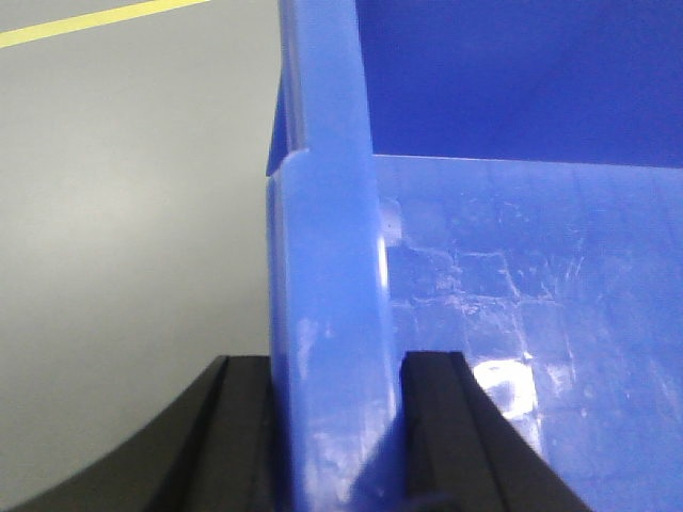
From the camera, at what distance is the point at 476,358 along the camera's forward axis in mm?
291

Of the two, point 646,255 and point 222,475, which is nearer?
point 222,475

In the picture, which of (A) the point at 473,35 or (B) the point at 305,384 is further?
(A) the point at 473,35

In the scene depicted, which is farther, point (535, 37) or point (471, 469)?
point (535, 37)

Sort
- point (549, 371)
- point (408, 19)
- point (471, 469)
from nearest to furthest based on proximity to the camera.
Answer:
point (471, 469)
point (408, 19)
point (549, 371)

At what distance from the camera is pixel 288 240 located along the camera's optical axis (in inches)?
3.57

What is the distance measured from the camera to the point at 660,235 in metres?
0.350

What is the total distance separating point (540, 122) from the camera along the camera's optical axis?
291 millimetres

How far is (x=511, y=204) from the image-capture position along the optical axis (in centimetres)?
31.8

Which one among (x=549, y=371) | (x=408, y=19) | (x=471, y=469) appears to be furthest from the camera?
(x=549, y=371)

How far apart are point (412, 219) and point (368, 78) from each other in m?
0.097

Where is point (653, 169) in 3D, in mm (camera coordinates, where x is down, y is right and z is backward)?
(-44, 221, -362)

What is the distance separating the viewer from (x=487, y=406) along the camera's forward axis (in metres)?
0.088

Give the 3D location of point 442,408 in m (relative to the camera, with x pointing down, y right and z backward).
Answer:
(0.028, 0.018, -0.086)

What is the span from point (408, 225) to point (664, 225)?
178mm

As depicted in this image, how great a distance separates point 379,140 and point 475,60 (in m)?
0.090

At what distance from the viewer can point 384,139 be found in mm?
310

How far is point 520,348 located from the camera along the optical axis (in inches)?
11.32

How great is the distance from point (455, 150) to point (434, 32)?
10.5 cm

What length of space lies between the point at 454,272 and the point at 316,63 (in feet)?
0.687

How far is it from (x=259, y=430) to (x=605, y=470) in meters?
0.262

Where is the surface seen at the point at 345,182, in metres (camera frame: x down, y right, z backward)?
(-0.009, 0.003, -0.096)

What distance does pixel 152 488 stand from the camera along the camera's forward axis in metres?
0.066
